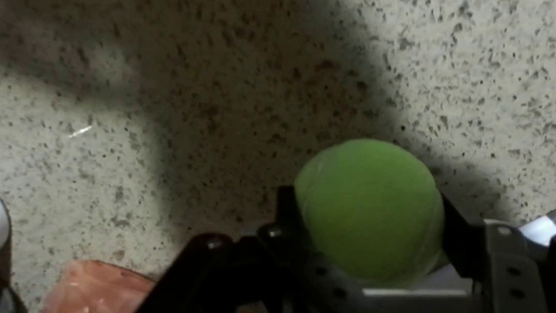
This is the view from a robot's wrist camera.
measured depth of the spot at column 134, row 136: 23 cm
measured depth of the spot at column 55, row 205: 26 cm
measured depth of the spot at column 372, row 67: 20 cm
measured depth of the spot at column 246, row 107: 21 cm
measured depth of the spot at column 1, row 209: 26 cm
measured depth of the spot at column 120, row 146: 23 cm
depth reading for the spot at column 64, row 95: 23 cm
